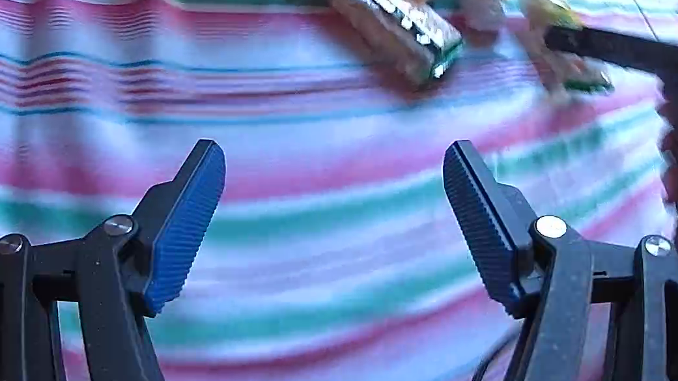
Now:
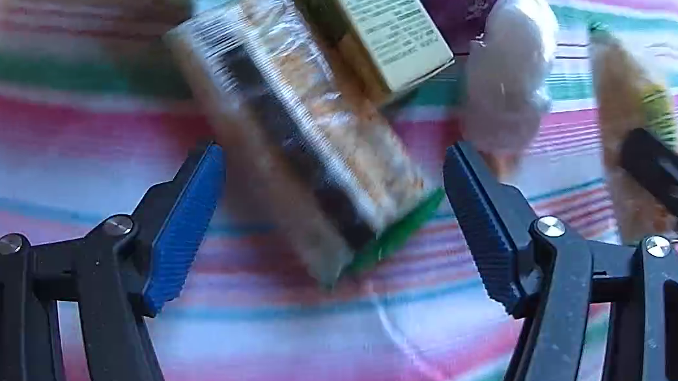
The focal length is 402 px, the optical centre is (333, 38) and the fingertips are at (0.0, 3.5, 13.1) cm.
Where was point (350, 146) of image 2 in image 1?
[416, 12]
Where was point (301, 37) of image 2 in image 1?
out of view
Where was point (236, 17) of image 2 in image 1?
out of view
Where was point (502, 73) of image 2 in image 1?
out of view
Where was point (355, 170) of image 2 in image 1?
[423, 22]
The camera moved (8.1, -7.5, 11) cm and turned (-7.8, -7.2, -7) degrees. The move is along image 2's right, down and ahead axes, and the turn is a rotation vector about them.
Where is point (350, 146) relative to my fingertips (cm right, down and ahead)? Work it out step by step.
Match in image 1: (416, 12)
Lens distortion: small
With the camera's turn undone = (416, 12) rotated by (7.8, 7.2, 7) degrees = (478, -32)
Shift in y = -32 - 146 = -178 px
Pixels from centre = -32 - 38 = -70 px
Depth = (focal length * move down - pixels from centre * move ahead) / shift = (402 * (-7.5) - (-70) * 11) / (-178) = (-3015 - (-770)) / (-178) = -2245 / (-178) = 12.6 cm
Right of the camera = (x - centre x) * depth / focal length = (350 - 333) * 12.6 / 402 = 0.5 cm
Down from the camera = (y - centre y) * depth / focal length = (146 - 38) * 12.6 / 402 = 3.4 cm
Offset = (right, down, depth) - fingertips = (0.5, 3.4, 12.6) - (0.0, 3.5, 13.1) = (0.5, -0.1, -0.5) cm
Between the fingers? yes
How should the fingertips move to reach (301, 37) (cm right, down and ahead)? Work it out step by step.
Match in image 1: out of view, so can't triangulate
Depth: about 14.0 cm
Right of the camera = (x - centre x) * depth / focal length = (301 - 333) * 14.0 / 402 = -1.1 cm
Down from the camera = (y - centre y) * depth / focal length = (37 - 38) * 14.0 / 402 = 0.0 cm
Offset = (right, down, depth) - fingertips = (-1.1, 0.0, 14.0) - (0.0, 3.5, 13.1) = (-1.1, -3.5, 0.9) cm
Between the fingers? no
